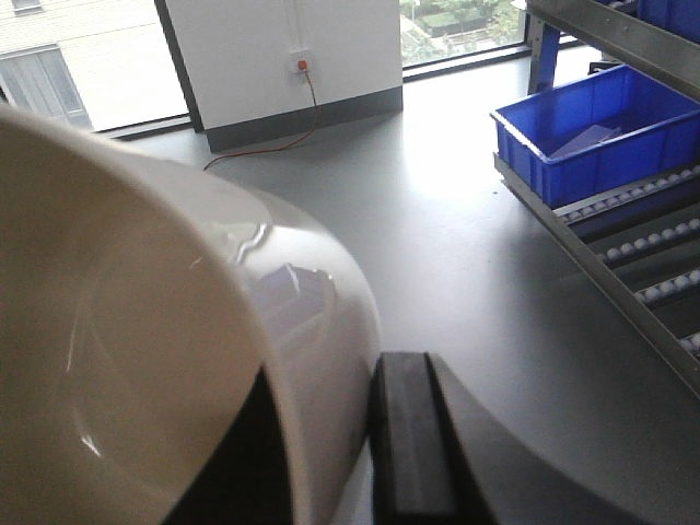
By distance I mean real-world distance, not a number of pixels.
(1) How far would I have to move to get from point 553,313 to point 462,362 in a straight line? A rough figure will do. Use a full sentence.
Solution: In the real scene, point 553,313 and point 462,362 are separated by 31 cm, point to point.
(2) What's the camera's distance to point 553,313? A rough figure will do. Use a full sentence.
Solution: The camera sees point 553,313 at a depth of 149 cm.
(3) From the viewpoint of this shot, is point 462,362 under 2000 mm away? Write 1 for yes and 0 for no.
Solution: 1
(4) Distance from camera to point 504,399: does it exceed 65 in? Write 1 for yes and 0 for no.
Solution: 0
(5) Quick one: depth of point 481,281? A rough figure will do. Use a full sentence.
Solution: From the viewpoint of this photo, point 481,281 is 161 cm away.
